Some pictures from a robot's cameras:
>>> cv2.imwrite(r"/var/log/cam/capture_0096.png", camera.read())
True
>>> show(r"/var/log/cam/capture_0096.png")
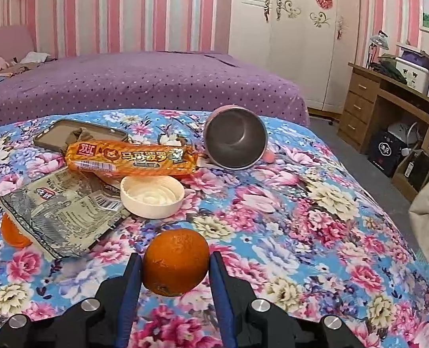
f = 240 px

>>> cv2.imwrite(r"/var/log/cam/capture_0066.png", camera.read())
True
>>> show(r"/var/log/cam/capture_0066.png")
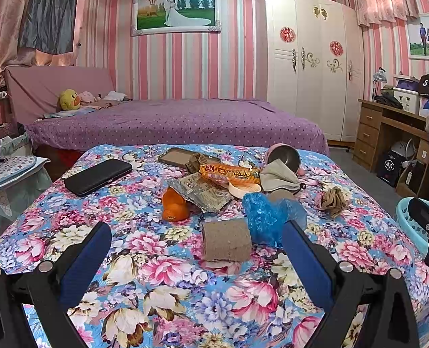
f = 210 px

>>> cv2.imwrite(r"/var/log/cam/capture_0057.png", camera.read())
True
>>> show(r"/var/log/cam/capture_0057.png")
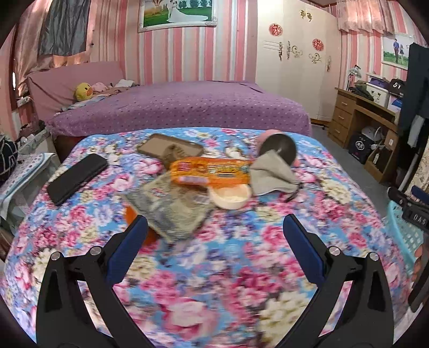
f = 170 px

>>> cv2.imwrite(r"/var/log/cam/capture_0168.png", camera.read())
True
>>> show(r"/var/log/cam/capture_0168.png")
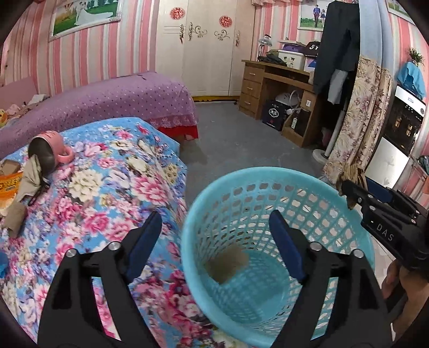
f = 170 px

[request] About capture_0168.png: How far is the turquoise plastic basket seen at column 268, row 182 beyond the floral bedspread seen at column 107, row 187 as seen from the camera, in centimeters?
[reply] 7.0
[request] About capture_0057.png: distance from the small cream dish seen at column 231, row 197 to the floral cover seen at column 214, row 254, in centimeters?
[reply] 8.5
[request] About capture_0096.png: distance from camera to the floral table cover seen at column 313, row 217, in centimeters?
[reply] 24.2
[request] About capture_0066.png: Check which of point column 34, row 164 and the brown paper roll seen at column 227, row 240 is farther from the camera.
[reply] point column 34, row 164
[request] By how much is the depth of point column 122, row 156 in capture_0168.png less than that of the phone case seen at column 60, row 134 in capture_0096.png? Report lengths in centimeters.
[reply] 8.1
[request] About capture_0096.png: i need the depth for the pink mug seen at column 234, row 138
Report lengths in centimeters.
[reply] 31.1
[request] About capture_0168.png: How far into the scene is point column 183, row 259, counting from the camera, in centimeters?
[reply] 12.5
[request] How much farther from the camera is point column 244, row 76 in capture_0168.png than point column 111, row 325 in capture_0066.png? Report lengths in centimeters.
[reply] 174.1
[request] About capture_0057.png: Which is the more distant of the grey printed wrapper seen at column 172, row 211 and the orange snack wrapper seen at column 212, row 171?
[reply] orange snack wrapper
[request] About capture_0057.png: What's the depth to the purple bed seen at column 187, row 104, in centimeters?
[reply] 90.2
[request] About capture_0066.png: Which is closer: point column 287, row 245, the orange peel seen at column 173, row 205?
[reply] point column 287, row 245
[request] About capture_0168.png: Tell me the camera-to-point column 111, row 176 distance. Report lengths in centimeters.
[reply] 19.7
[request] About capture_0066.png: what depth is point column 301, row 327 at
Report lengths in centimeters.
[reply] 14.8
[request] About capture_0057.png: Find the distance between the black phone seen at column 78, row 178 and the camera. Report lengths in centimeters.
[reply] 24.2
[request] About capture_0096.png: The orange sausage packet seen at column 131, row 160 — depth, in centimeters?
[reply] 25.1
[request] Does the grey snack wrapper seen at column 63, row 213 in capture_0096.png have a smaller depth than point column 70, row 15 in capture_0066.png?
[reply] Yes
